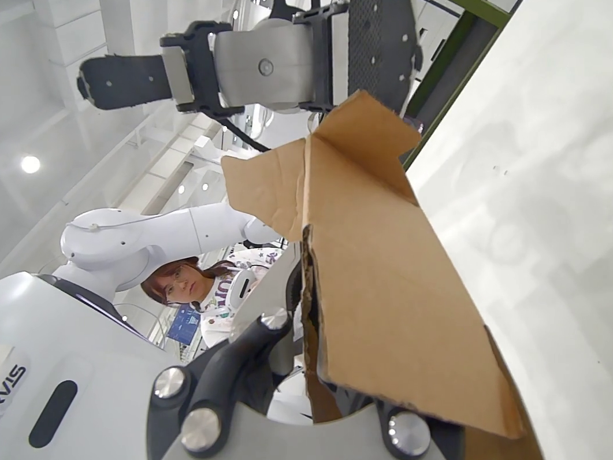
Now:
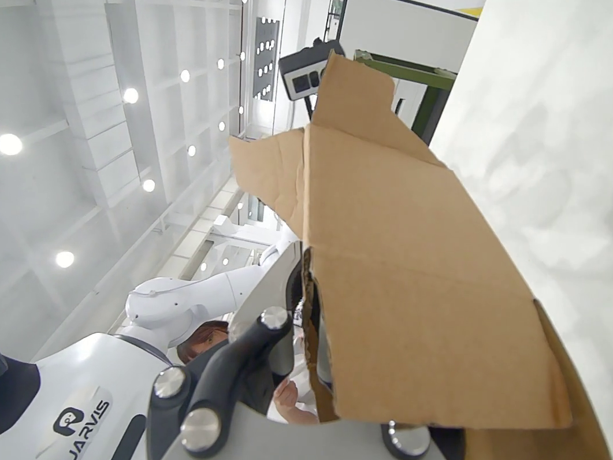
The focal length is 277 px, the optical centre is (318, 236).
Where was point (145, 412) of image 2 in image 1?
[74, 378]
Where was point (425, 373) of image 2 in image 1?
moved
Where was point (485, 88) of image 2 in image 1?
[574, 18]
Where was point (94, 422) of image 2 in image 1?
[6, 391]
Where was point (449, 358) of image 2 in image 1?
moved
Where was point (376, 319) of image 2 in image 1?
moved
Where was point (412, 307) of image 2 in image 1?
moved
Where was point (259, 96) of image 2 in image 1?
[258, 1]
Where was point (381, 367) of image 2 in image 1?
moved
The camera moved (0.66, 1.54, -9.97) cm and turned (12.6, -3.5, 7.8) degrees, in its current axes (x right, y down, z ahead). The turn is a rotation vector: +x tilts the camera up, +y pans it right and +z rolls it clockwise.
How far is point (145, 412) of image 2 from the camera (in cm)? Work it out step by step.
Same point in image 1: (74, 378)
Lens distortion: too large to triangulate
Estimated depth ~ 36.1 cm
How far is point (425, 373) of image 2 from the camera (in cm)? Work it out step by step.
Same point in image 1: it moved, so can't triangulate
Estimated depth ~ 6.6 cm
